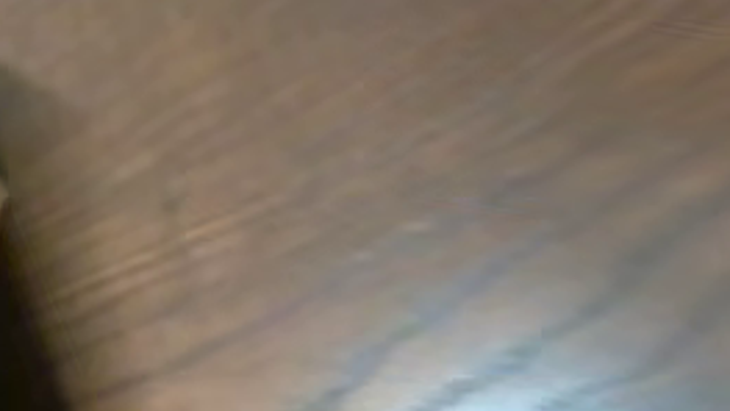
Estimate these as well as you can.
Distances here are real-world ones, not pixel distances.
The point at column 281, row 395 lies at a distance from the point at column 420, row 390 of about 0.047 m.
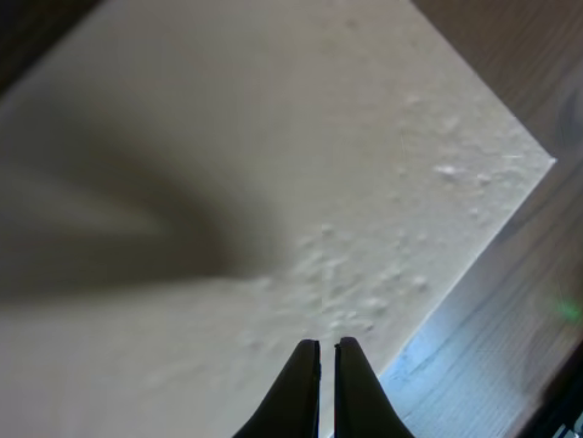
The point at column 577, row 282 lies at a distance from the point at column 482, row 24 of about 0.235 m.
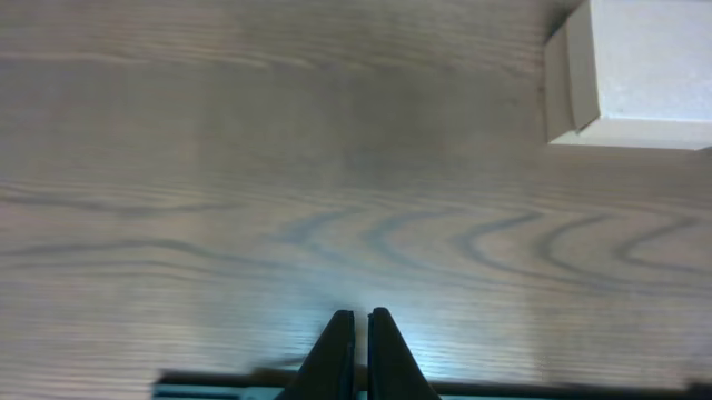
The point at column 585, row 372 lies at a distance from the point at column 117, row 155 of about 0.621 m.
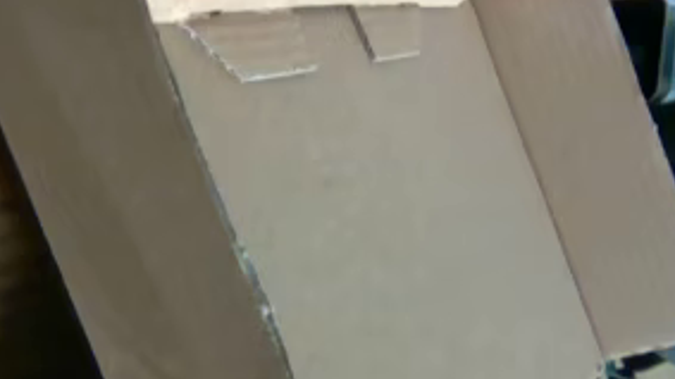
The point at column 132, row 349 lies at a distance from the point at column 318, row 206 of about 0.074 m.
